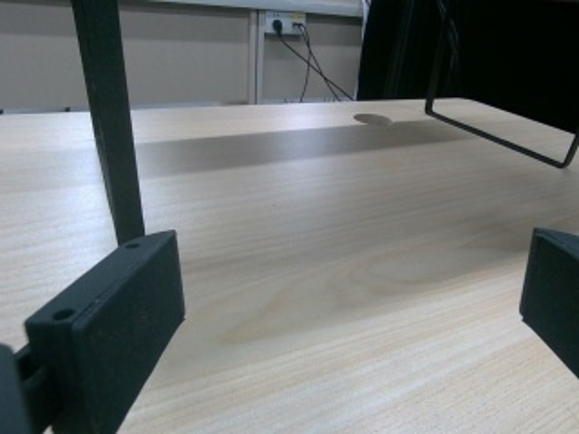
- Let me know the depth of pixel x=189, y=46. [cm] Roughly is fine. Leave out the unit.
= 130
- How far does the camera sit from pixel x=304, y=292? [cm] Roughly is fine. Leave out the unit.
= 20
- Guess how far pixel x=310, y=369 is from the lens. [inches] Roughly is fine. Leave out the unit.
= 6
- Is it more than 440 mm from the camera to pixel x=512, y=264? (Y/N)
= N
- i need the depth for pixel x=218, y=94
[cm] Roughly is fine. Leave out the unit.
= 142
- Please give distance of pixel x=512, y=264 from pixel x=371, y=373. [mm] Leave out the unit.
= 134
